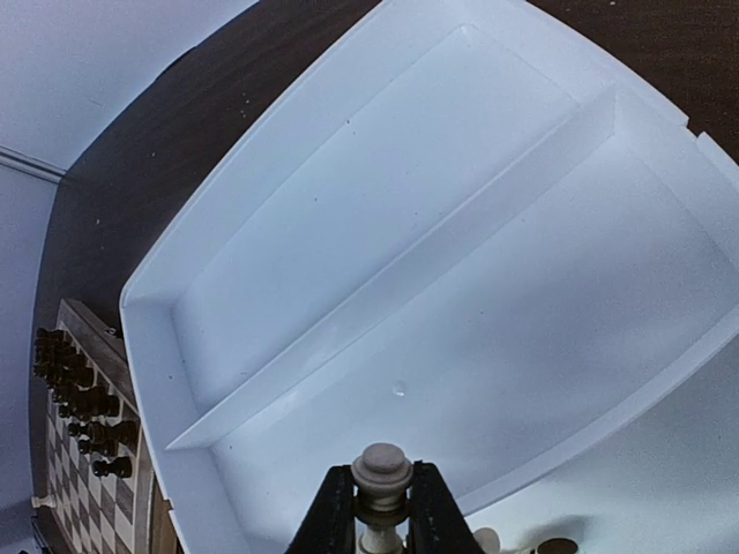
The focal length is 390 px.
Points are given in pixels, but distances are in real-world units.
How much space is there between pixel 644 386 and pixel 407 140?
14.1 cm

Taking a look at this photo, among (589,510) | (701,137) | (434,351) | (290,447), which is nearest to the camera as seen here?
(701,137)

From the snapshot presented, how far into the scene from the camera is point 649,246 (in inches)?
4.43

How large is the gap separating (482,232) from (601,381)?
69mm

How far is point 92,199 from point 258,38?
1.073 feet

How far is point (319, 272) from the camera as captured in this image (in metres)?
0.183

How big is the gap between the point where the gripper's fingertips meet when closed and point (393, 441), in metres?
0.056

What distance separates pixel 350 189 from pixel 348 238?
0.080 ft

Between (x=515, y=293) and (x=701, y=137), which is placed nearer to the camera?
(x=701, y=137)

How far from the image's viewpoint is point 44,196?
0.619m

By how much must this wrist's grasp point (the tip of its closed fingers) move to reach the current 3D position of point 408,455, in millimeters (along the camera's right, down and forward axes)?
(11, 16, 50)

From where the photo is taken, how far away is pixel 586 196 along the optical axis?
0.418 feet

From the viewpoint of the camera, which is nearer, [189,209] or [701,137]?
[701,137]

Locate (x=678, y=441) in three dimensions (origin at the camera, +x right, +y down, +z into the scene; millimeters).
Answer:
(100, 55, 94)

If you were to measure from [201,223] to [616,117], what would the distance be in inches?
8.06

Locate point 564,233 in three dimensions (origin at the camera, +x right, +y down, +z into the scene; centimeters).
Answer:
(6.8, -1.5, 13.0)

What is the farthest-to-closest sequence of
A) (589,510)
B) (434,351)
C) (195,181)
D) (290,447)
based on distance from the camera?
(195,181) > (290,447) > (434,351) > (589,510)

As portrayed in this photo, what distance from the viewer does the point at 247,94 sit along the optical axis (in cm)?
26.2

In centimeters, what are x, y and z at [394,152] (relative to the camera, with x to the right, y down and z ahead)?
(0.9, -5.6, 17.5)

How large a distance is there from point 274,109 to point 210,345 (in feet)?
0.451

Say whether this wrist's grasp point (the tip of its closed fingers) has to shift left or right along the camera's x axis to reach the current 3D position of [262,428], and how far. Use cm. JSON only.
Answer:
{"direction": "left", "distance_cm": 5.9}

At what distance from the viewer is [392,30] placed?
15.9 cm

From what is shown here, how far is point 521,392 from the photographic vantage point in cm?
12.7

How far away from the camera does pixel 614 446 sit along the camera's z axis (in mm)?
105

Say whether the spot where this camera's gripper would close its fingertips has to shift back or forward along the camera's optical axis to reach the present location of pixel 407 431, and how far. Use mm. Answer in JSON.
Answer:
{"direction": "forward", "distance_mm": 53}

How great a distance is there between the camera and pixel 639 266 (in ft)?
0.372

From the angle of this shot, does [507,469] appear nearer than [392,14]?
Yes
